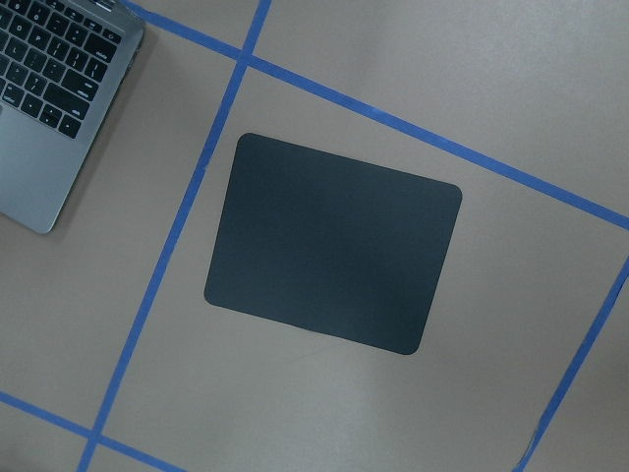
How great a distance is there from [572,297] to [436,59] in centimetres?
24.9

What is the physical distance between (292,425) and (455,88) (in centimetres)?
35.1

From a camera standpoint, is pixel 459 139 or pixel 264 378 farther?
pixel 264 378

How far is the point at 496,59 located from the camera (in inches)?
15.47

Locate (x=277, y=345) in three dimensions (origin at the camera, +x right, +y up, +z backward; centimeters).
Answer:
(-3.6, -10.7, -43.6)

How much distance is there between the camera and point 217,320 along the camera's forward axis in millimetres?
436

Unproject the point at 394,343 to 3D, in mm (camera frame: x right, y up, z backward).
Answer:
(76, -104, -431)

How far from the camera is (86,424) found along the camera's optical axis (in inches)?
17.97

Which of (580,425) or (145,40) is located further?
(580,425)

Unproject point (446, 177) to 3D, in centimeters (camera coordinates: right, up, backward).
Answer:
(11.9, 5.1, -40.8)

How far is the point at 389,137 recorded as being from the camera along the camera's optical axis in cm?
40.6

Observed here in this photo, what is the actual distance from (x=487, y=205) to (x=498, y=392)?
180 mm

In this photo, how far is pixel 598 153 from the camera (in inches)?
15.73

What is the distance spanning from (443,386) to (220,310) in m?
0.23

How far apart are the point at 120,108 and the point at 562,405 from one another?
1.637 feet

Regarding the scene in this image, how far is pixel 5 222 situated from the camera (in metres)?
0.43

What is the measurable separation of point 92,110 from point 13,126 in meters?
0.08

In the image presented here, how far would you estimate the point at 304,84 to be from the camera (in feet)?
1.32

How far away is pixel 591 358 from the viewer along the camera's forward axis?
0.42 m

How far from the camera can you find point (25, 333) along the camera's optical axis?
1.464 ft

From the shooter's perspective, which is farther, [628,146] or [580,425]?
[580,425]
